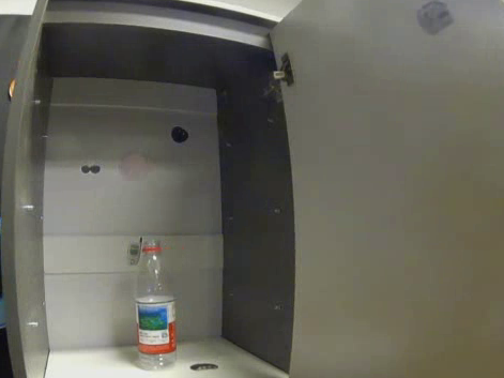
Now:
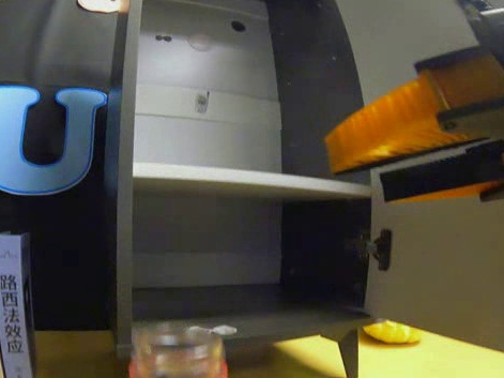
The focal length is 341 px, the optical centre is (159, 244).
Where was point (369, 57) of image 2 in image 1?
[314, 229]
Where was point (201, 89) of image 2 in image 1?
[134, 235]
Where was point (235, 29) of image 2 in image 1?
[176, 139]
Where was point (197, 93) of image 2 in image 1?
[130, 242]
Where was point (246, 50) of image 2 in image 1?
[187, 168]
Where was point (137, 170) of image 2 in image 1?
out of view
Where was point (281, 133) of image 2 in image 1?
[223, 274]
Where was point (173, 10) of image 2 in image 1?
[100, 121]
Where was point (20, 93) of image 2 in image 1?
out of view
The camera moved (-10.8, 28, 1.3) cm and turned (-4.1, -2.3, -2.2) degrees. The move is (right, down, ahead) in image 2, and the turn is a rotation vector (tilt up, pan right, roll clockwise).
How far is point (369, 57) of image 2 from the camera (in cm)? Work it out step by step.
Match in image 1: (314, 229)
Lens distortion: too large to triangulate
Estimated depth ≈ 37.2 cm
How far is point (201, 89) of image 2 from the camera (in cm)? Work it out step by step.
Match in image 1: (134, 235)
Lens distortion: too large to triangulate
Estimated depth ≈ 62.7 cm
